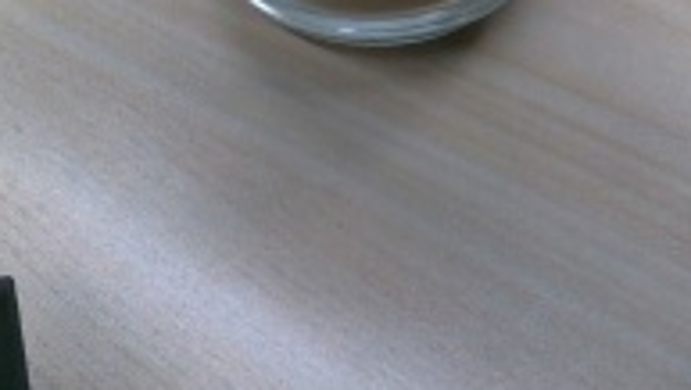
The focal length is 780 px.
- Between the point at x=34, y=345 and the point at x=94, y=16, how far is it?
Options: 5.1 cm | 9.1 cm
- 5.1 cm
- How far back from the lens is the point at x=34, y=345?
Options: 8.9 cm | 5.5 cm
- 8.9 cm
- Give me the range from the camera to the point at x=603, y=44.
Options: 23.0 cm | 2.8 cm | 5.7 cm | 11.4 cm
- 11.4 cm
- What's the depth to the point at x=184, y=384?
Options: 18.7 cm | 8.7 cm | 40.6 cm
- 8.7 cm
